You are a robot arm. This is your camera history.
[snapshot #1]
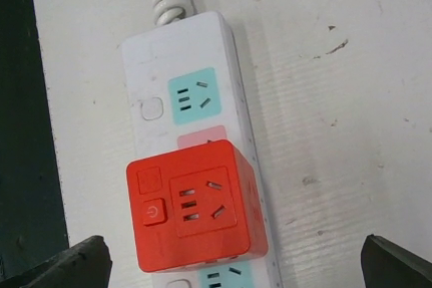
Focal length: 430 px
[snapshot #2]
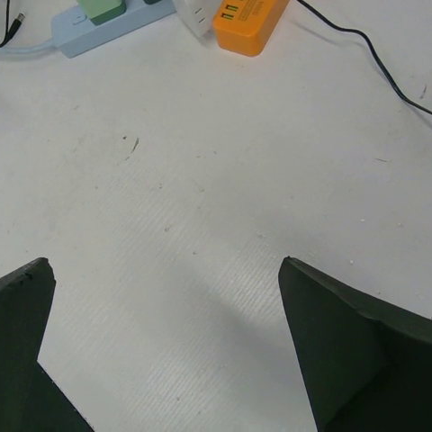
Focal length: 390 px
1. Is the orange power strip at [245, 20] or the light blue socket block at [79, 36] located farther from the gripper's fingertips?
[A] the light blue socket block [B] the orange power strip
[A]
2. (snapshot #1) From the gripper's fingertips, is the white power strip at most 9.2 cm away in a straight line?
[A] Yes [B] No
[B]
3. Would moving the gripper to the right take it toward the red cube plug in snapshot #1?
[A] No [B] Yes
[A]
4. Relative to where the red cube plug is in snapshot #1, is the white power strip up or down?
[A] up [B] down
[A]
